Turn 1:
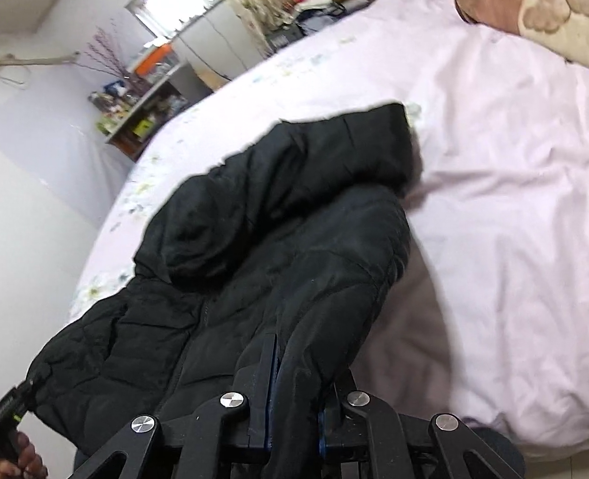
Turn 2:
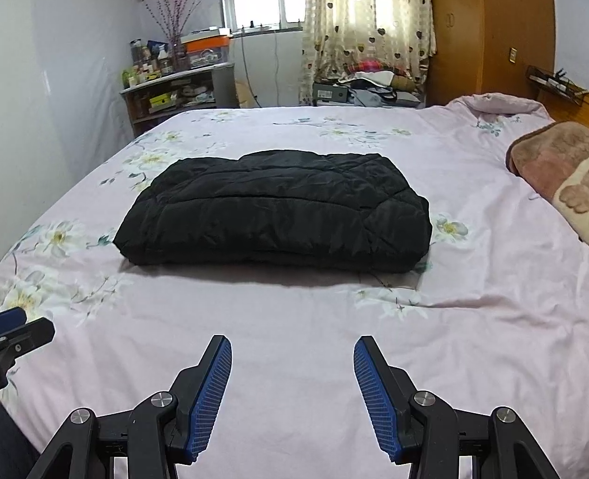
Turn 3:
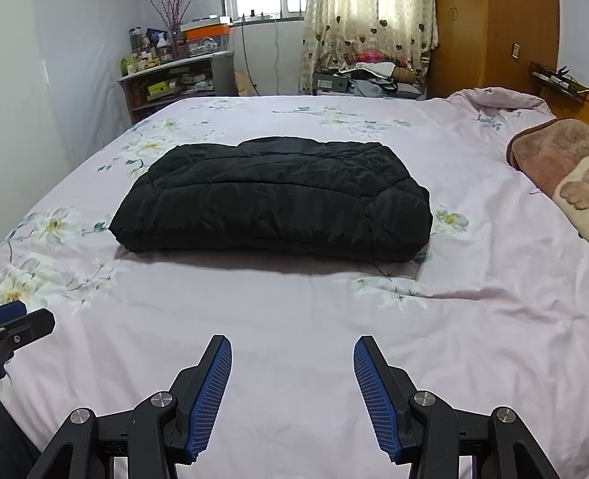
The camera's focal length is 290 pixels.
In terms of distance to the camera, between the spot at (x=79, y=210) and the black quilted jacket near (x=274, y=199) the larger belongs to the spot at (x=79, y=210).
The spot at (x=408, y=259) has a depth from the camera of 38 cm.
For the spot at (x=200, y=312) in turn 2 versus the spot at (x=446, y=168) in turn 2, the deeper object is the spot at (x=446, y=168) in turn 2.
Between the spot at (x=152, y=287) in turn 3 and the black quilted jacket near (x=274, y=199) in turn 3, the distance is 21 cm.
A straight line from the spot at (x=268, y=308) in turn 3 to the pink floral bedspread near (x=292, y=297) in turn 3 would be 3 cm long.
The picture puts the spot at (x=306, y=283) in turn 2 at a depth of 40 cm.
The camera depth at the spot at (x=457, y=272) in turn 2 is 40 cm.
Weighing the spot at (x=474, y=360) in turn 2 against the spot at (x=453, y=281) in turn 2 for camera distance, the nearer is the spot at (x=474, y=360) in turn 2.
